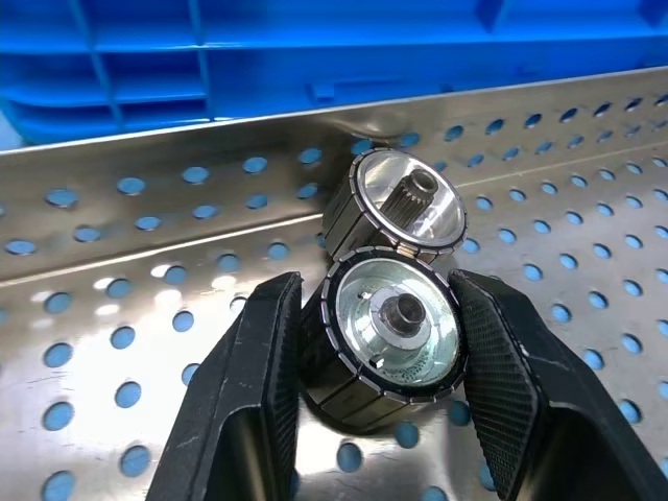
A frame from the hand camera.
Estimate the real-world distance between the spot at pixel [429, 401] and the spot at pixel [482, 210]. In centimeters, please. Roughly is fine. about 8 centimeters
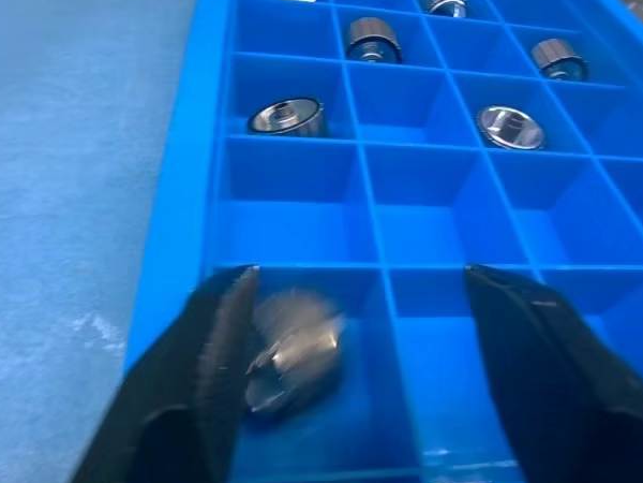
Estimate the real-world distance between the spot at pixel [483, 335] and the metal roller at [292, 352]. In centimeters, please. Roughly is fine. about 5 centimeters
